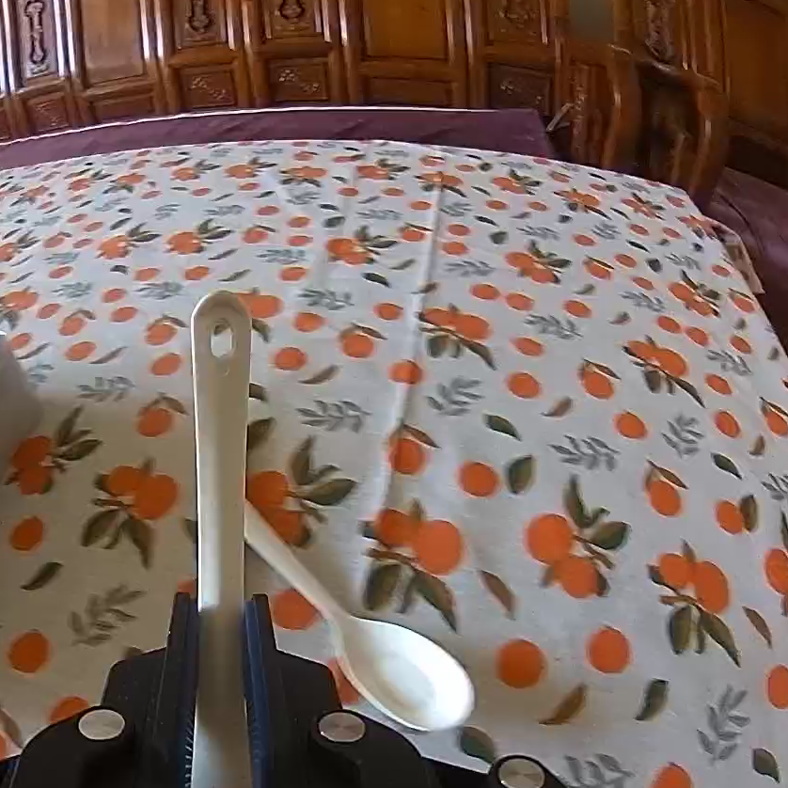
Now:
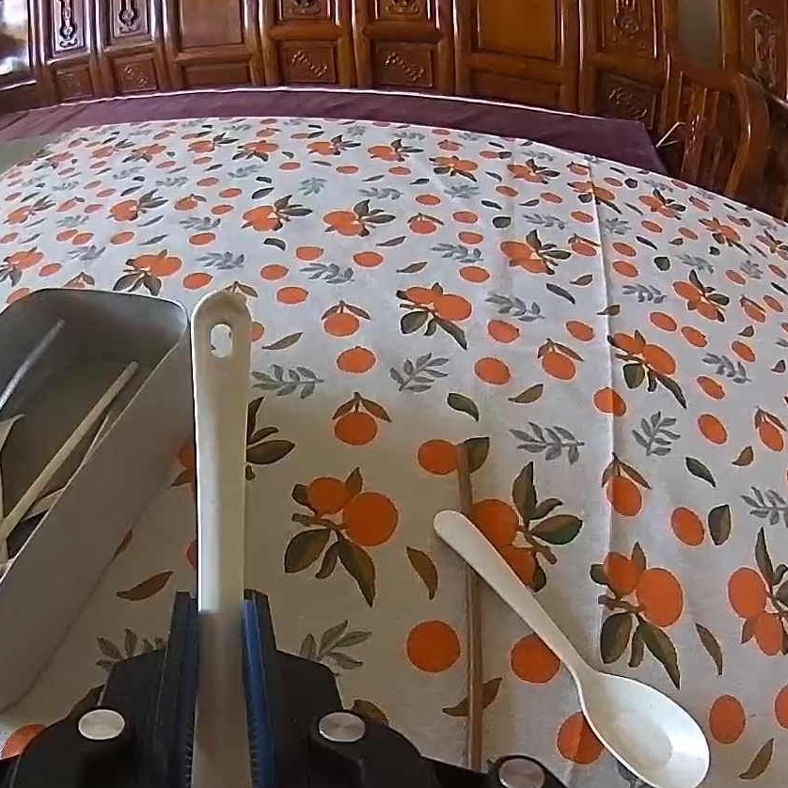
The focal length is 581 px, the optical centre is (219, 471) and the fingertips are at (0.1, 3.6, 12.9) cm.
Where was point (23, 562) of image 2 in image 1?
out of view
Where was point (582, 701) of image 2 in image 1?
[339, 647]
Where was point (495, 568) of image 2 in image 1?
[258, 530]
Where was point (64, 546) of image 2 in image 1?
out of view
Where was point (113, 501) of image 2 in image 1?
out of view
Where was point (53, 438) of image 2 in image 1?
out of view
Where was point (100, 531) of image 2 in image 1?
out of view
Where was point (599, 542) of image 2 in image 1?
[373, 500]
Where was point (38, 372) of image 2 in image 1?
out of view
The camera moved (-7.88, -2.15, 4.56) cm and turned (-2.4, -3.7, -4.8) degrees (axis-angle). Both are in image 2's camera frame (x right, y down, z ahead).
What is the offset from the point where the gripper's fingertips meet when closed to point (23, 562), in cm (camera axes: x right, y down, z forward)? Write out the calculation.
Same point in image 1: out of view, so can't triangulate
Depth by eye ≈ 19.7 cm
Right of the camera ≈ -7.0 cm
Down from the camera ≈ 3.3 cm
From the fingertips = (right, down, depth) - fingertips = (-7.0, 3.3, 19.7) - (0.1, 3.6, 12.9) = (-7.1, -0.3, 6.8) cm
Is that point where the fingertips would close? no
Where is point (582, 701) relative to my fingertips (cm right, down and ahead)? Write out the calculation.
Same point in image 1: (339, 647)
Lens distortion: too large to triangulate
Depth by eye ≈ 17.4 cm
Right of the camera ≈ 13.6 cm
Down from the camera ≈ 8.6 cm
From the fingertips = (right, down, depth) - fingertips = (13.6, 8.6, 17.4) - (0.1, 3.6, 12.9) = (13.5, 5.0, 4.5) cm
Is that point where the fingertips would close? no
